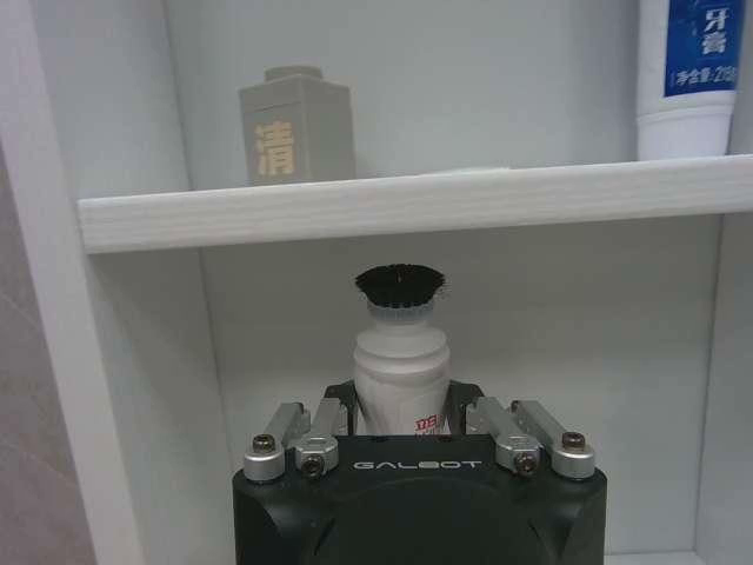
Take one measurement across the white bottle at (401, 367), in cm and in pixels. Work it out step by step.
Physical size ≈ 3.6 cm
Opposite edges: (355, 367), (447, 367)
Size in pixels = 447 - 355 = 92 px
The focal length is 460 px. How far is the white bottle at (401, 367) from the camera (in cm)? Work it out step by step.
Distance = focal length × physical size / size in pixels = 460 × 3.6 / 92 = 18.0 cm
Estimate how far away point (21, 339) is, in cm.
25.3
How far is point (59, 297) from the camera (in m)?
0.14
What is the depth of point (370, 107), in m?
0.22
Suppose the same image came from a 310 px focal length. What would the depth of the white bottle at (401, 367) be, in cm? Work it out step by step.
Distance = focal length × physical size / size in pixels = 310 × 3.6 / 92 = 12.1 cm
